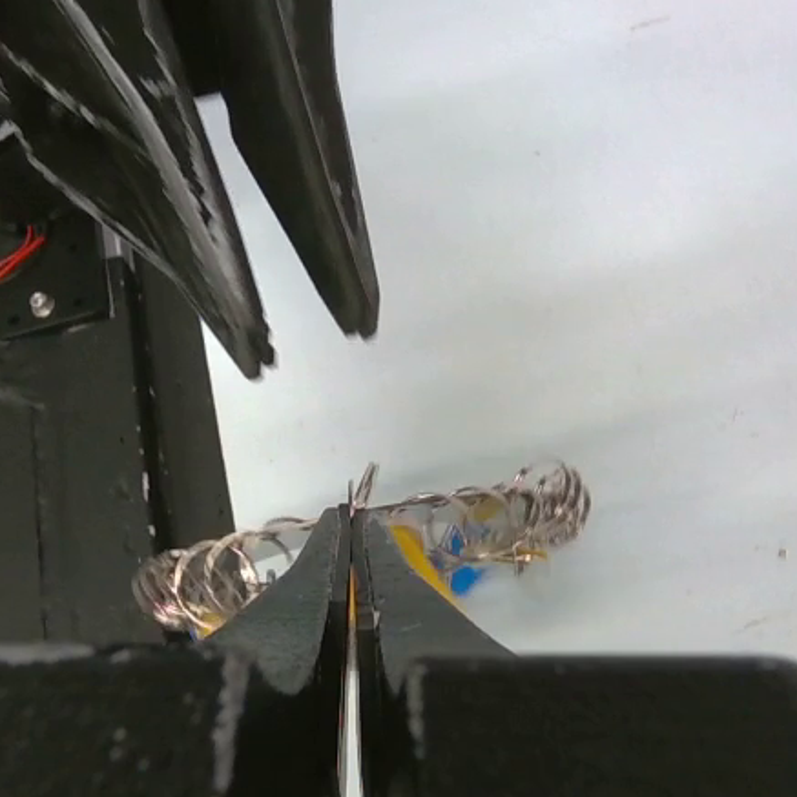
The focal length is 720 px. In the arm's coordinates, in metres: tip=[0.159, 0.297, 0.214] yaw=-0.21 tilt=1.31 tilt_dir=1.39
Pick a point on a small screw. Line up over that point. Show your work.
Small screw: at (41, 301)
Going straight down, the gripper lands at: (408, 653)
Error right in the image ≈ -0.207 m
Error up in the image ≈ 0.200 m
Image right, in the arm's axes = (cos(yaw), sin(yaw)) = (cos(-0.21), sin(-0.21)) = (0.978, -0.208)
Image up, in the arm's axes = (-sin(yaw), cos(yaw)) = (0.208, 0.978)
Move = error right · image right + error up · image up = -0.207 · (0.978, -0.208) + 0.200 · (0.208, 0.978) = (-0.161, 0.239) m
Target = tip + move = (0.159, 0.297) + (-0.161, 0.239) = (-0.002, 0.536) m
Length of the move = √((-0.161)² + 0.239²) = 0.288 m
Lined up before moving (within 0.02 m)? 0.288 ≥ 0.02, so no
